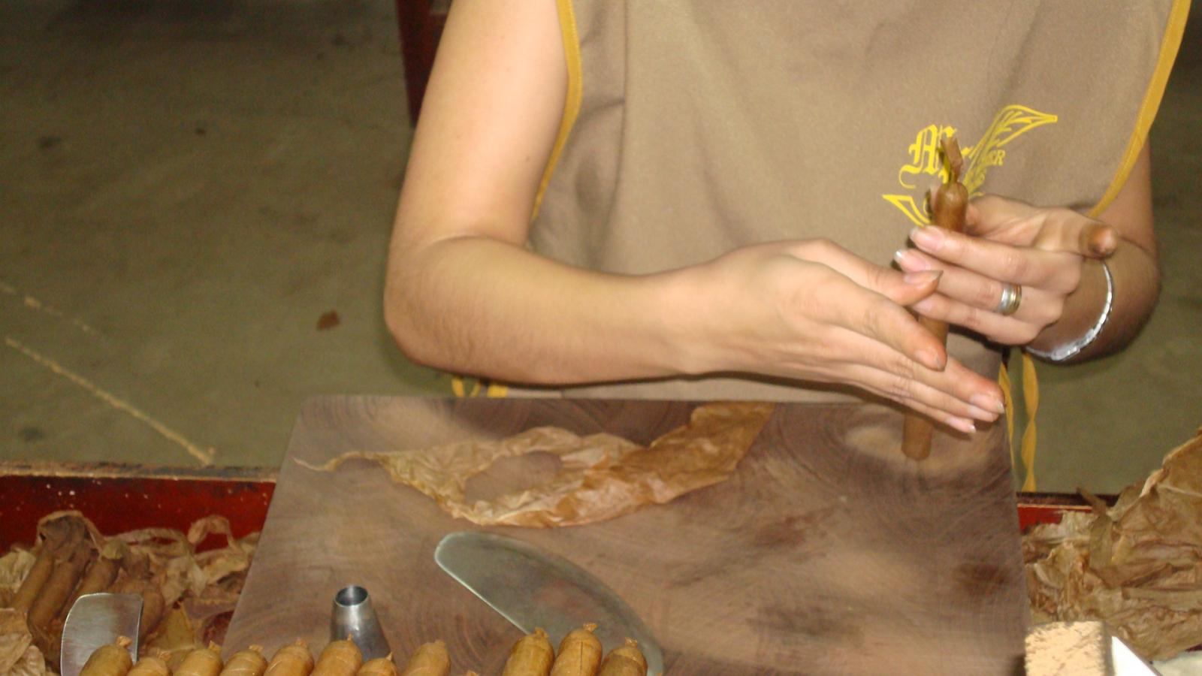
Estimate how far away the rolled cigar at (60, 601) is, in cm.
104.2
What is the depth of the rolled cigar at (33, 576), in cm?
104.5
